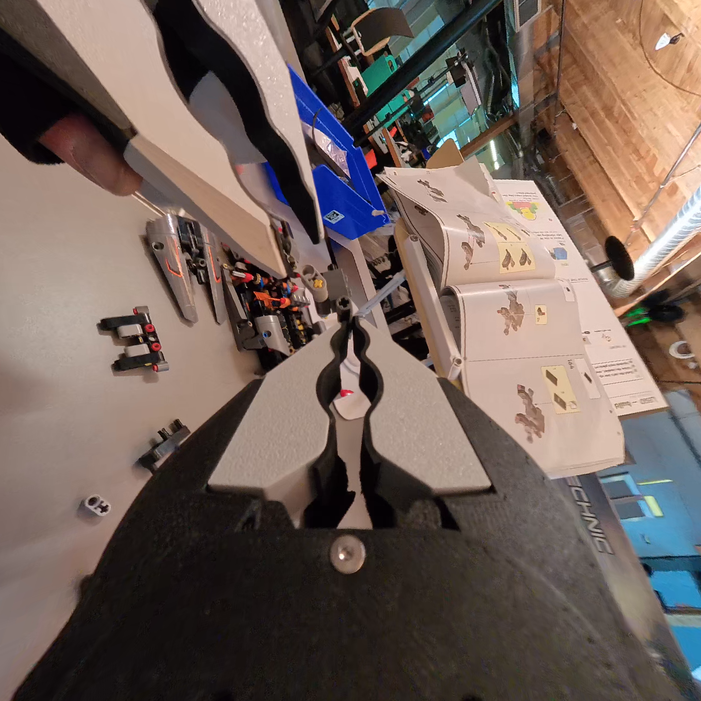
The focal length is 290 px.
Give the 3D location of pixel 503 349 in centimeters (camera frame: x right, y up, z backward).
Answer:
(19.2, 0.1, -36.9)

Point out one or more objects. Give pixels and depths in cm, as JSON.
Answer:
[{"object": "small grey subassembly", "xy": [327, 282], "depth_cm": 14.1}]

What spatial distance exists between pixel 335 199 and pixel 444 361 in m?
0.376

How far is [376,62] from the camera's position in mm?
2563

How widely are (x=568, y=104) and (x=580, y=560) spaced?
7291mm

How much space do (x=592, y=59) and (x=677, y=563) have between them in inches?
290.07

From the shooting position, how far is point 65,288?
0.694 feet

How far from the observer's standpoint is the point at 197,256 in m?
0.305

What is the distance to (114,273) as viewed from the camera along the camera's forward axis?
0.797 ft

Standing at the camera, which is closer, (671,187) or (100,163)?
(100,163)

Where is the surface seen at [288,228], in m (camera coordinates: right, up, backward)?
(-0.083, 0.164, -0.396)

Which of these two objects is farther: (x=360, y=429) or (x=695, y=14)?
(x=695, y=14)

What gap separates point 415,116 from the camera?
497.1cm

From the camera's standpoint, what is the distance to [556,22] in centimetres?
447.1

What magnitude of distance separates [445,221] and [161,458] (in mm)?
390

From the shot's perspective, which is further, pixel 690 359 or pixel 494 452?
pixel 690 359

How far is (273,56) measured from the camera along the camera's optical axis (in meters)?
0.111

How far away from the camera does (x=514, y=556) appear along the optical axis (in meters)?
0.052
